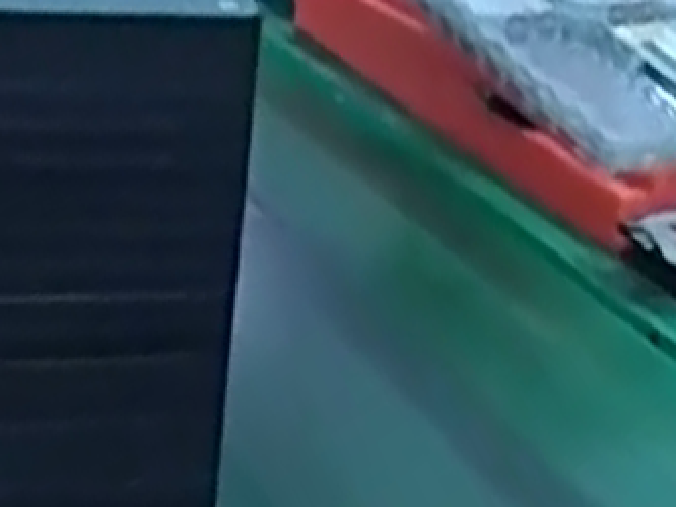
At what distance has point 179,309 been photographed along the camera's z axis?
0.502 metres

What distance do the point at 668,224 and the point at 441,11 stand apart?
0.810ft

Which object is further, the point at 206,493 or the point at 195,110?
the point at 206,493

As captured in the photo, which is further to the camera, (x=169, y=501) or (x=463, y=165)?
(x=463, y=165)

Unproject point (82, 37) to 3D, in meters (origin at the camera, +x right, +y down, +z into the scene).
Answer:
(-0.075, -0.063, 0.447)

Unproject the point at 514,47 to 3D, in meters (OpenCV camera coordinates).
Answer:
(0.132, -0.155, 1.168)

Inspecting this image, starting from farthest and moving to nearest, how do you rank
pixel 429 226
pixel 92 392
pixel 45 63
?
pixel 429 226, pixel 92 392, pixel 45 63

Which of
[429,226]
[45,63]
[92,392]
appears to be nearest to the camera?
[45,63]

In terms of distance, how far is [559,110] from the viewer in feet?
3.589

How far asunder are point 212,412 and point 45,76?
0.132 m

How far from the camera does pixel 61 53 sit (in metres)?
0.447

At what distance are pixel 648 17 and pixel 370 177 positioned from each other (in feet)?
0.866

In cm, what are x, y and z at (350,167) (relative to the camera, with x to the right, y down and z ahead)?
(0.9, -6.7, 120.1)

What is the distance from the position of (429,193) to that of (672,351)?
0.834 feet

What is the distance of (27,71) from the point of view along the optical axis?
44.9 centimetres

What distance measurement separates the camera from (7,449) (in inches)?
20.20

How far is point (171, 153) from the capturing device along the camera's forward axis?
475 millimetres

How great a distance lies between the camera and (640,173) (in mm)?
1092

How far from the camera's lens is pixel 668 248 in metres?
1.075

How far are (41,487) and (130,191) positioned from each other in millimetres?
112

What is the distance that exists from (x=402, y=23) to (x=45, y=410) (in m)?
1.189

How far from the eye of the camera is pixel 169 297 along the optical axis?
0.500m

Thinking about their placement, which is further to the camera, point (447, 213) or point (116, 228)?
point (447, 213)
